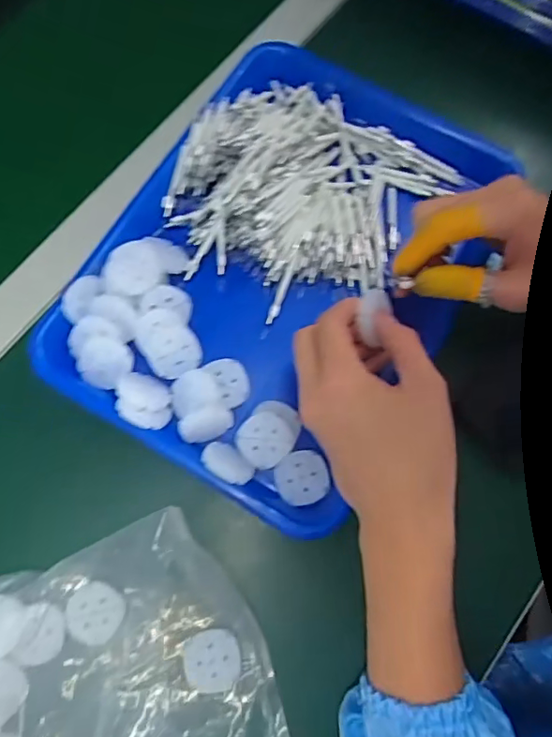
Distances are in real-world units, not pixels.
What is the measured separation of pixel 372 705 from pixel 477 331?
0.26 m

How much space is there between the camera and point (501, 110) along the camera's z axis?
0.54 metres

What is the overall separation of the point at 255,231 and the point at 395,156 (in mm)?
137

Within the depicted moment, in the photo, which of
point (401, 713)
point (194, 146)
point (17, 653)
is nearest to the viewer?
point (401, 713)

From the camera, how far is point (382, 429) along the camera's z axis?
0.31 m

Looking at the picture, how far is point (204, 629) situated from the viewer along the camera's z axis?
357 millimetres

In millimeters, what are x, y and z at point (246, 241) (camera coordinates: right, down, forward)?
(-22, -94, 408)

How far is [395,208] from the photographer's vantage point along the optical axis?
0.44 metres

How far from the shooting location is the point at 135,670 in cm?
35.6

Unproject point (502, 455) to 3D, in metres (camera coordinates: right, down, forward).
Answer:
(0.169, 0.064, 0.410)

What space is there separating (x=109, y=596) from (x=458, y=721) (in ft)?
0.71

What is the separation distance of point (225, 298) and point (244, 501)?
5.92 inches

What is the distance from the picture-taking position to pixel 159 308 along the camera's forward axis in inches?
15.52

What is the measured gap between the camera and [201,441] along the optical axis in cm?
38.2

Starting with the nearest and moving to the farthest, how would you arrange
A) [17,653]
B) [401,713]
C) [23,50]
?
[401,713]
[17,653]
[23,50]

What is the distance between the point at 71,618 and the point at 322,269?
0.29 meters

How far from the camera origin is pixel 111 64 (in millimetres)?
777

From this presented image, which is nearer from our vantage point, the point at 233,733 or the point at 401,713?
the point at 401,713

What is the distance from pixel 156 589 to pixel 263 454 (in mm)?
112

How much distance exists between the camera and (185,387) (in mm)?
377

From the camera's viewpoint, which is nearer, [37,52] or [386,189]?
[386,189]

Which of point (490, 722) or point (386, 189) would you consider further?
point (386, 189)

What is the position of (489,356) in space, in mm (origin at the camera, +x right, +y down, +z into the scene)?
(159, -9, 410)
